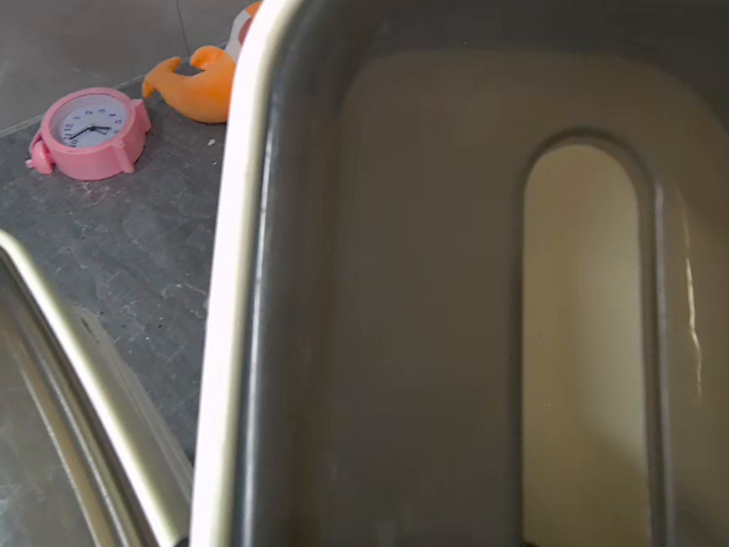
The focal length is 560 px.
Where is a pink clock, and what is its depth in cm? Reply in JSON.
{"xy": [95, 127], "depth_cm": 64.9}
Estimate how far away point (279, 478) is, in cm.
8.7
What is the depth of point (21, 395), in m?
0.185
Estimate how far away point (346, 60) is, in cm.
9.3
